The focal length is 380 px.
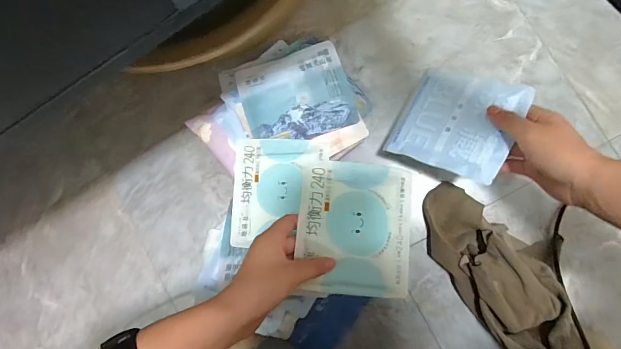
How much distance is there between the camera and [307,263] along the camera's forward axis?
1.162 ft

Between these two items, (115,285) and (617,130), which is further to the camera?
(115,285)

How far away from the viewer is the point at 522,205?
0.474 m

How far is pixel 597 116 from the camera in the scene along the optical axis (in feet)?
1.528

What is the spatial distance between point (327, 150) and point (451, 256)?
193 mm

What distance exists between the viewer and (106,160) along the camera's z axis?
56.7 cm

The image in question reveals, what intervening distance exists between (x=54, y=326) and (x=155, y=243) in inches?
8.03

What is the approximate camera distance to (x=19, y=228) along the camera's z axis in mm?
576

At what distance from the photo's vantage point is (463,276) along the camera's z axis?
451mm

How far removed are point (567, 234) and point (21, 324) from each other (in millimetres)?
767

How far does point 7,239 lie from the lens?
57.7cm

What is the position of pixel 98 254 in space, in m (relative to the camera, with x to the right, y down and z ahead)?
(-0.312, 0.118, 0.564)

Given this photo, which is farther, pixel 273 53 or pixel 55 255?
pixel 55 255

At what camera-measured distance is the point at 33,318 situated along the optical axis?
1.887ft

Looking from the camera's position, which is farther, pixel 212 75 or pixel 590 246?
pixel 212 75

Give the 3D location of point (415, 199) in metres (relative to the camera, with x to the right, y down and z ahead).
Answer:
(0.134, 0.033, 0.493)

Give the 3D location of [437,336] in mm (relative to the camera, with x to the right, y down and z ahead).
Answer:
(162, 208, 490)

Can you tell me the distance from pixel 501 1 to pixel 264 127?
34.0 centimetres

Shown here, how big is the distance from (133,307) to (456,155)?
0.477 m

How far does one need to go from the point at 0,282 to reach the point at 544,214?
30.26 inches

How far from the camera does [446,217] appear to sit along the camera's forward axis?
48.5cm
